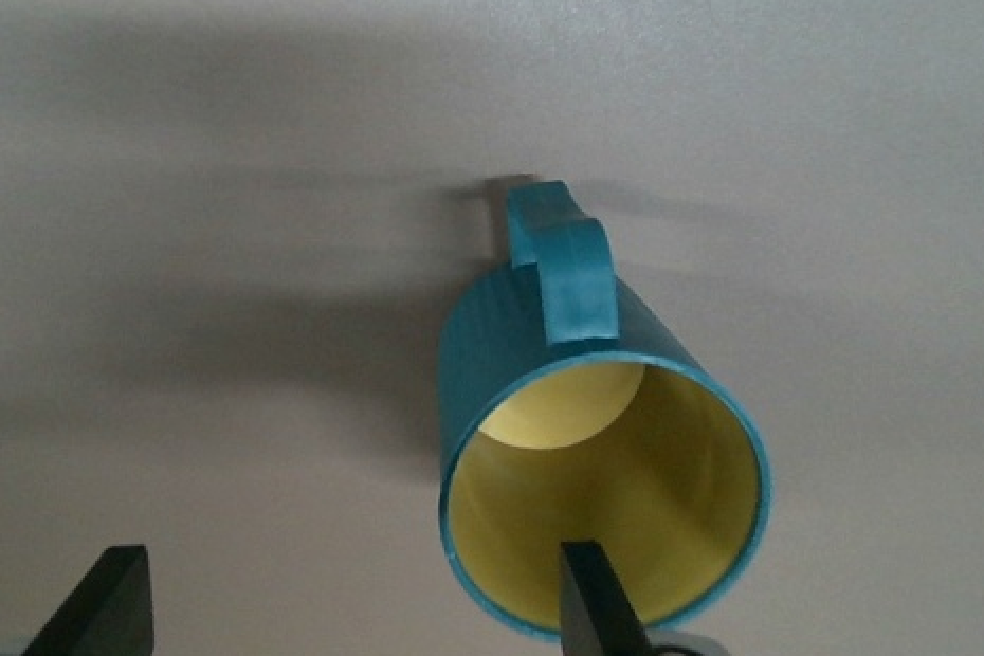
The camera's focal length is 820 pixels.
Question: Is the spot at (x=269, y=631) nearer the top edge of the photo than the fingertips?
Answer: no

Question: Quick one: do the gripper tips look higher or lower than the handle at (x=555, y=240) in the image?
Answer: lower

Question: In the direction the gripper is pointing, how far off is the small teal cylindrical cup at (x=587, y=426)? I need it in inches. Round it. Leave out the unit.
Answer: 5

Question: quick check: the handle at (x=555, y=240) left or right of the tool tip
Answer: right

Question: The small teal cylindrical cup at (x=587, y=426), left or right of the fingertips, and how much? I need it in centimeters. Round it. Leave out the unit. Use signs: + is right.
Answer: 7

